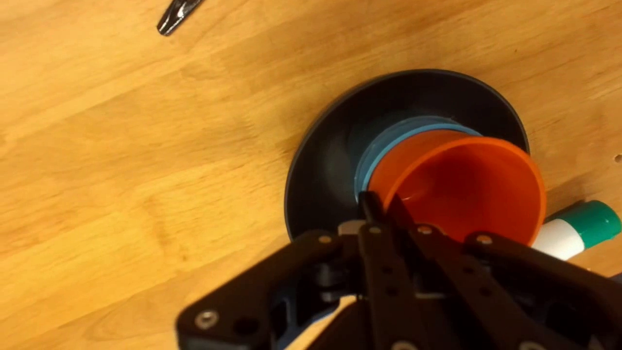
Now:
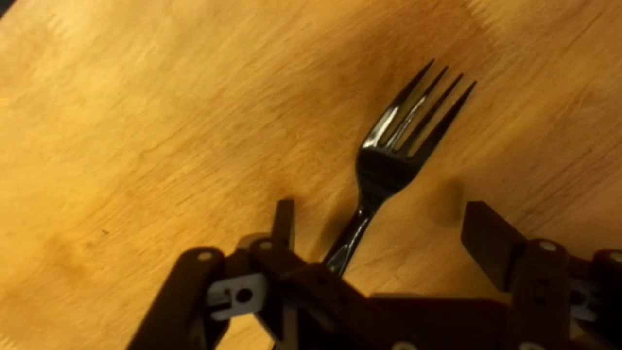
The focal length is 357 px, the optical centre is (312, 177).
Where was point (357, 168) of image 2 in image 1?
out of view
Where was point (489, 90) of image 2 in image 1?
out of view
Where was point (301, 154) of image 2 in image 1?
out of view
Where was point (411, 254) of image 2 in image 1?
out of view
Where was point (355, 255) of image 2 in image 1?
out of view
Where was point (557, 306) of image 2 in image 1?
on the gripper
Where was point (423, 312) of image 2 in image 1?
on the gripper
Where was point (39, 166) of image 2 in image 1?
out of view
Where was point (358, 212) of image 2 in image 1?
out of view
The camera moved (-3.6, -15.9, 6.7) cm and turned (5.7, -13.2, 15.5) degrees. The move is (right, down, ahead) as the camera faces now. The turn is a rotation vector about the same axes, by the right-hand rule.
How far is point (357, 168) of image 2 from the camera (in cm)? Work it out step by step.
Match in image 1: out of view, so can't triangulate
Depth by eye ≈ 15.6 cm
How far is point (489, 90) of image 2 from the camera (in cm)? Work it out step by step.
Match in image 1: out of view, so can't triangulate
Depth by eye ≈ 15.2 cm
